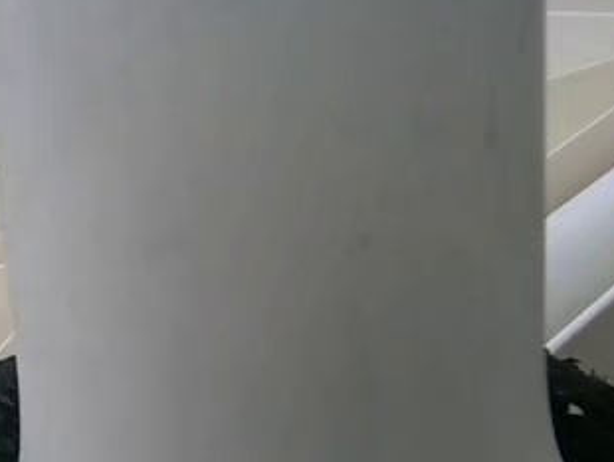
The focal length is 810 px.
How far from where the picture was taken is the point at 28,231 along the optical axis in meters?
0.06

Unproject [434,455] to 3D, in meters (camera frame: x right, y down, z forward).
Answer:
(0.009, 0.016, 0.059)

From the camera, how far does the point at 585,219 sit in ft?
0.64

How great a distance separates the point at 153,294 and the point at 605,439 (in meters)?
0.04

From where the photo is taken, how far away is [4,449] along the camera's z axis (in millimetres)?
67

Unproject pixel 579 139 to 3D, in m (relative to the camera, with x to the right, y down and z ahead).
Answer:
(0.076, -0.025, 0.242)

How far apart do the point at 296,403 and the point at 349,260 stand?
0.01 metres

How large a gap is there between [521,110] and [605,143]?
18.9 cm

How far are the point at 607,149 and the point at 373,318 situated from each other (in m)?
0.20

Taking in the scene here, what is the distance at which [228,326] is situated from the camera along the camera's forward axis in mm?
57

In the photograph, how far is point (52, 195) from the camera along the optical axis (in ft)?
0.20

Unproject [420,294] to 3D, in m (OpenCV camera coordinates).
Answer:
(0.008, 0.005, 0.061)

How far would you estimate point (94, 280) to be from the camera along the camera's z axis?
58mm

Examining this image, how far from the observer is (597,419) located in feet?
0.25

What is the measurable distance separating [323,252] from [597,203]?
0.16 m

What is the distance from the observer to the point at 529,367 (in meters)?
0.07

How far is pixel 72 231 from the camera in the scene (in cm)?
5.9
